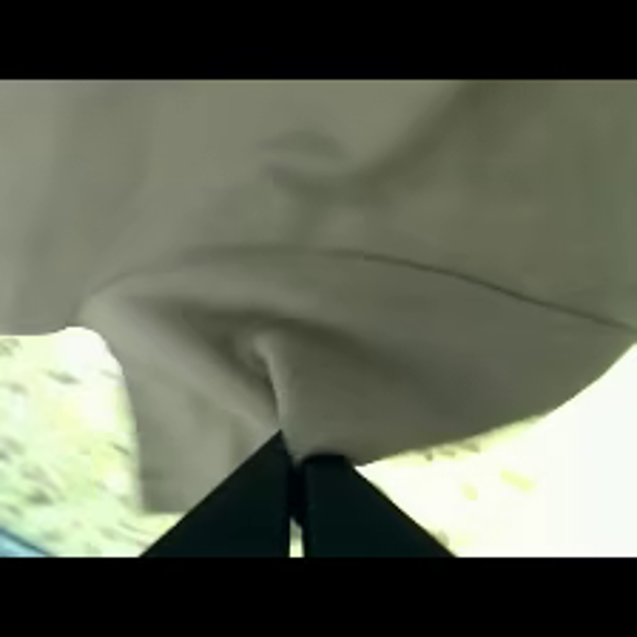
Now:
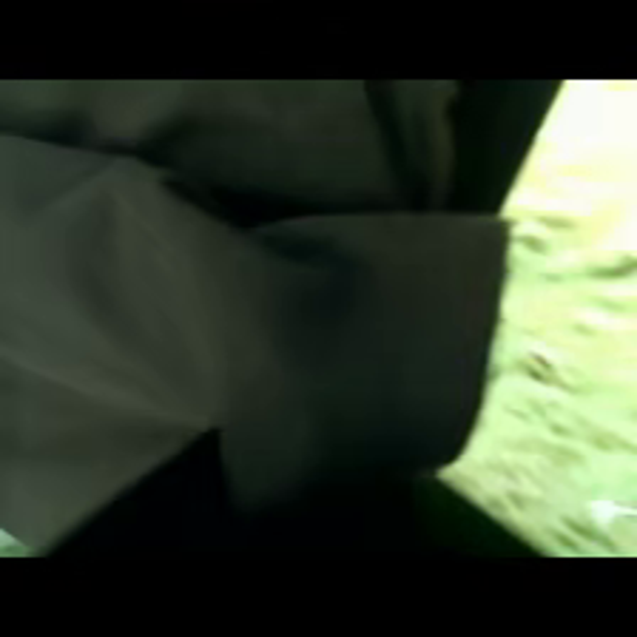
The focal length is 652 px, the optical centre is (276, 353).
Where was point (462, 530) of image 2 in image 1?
on the gripper
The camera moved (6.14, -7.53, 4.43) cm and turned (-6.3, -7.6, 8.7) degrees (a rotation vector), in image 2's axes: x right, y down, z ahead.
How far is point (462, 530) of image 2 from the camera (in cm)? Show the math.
Same point in image 1: it moves with the camera, so can't triangulate
Depth: about 11.1 cm
